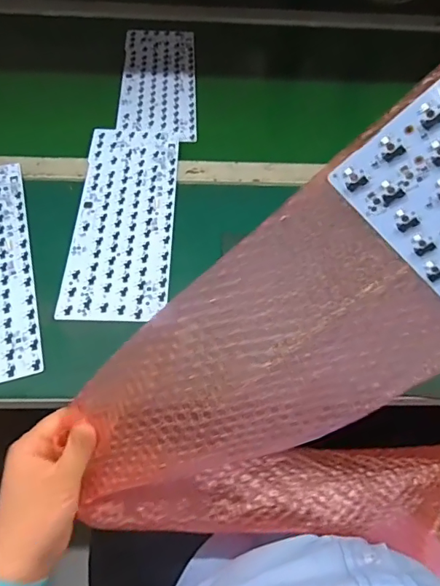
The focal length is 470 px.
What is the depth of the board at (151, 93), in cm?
78.8
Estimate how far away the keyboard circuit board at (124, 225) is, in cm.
60.3
